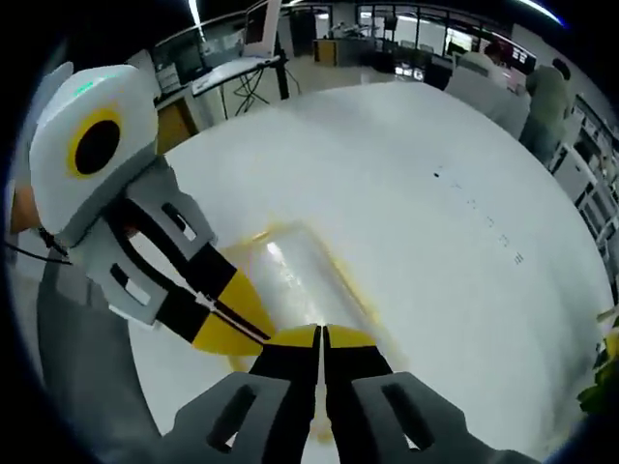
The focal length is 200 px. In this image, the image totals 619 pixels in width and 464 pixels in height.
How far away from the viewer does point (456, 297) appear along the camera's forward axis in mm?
200

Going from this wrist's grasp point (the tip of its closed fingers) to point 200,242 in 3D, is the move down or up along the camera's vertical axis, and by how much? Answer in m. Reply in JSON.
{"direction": "up", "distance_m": 0.052}

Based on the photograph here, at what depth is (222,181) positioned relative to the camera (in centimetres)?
33.8

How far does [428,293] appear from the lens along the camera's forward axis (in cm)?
20.8

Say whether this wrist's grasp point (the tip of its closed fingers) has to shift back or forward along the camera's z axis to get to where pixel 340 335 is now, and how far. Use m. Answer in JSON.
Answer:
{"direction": "back", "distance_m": 0.033}

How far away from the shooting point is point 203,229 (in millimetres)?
103

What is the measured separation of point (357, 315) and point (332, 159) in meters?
0.26

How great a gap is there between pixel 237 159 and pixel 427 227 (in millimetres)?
365

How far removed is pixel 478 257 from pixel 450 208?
89mm

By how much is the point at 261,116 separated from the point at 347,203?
396 millimetres

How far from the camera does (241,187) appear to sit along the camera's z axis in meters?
0.32

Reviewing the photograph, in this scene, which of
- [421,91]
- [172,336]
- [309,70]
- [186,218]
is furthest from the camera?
[309,70]

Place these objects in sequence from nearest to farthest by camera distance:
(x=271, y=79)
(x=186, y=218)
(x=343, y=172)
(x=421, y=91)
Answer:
(x=186, y=218) < (x=343, y=172) < (x=421, y=91) < (x=271, y=79)

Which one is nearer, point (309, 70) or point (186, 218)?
point (186, 218)

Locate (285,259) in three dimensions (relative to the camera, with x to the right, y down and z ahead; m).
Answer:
(-0.039, 0.029, 0.247)

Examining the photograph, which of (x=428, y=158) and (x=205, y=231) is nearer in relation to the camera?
(x=205, y=231)

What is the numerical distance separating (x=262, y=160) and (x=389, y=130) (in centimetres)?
28.3

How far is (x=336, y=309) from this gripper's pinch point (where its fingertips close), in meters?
0.09

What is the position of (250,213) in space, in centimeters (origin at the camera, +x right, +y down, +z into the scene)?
(-10.0, -3.3, 29.0)

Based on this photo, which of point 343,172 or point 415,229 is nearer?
point 415,229

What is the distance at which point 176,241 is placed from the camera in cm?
9.0

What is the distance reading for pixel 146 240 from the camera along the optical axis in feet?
0.93

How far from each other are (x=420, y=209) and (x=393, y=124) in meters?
0.27

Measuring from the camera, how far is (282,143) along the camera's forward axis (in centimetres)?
38.6

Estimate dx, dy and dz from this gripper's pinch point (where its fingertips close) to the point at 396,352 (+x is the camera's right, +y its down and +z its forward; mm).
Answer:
(70, 67, 50)

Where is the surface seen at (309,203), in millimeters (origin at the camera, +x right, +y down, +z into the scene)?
(-13, -46, 291)

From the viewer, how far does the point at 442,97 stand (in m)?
0.58
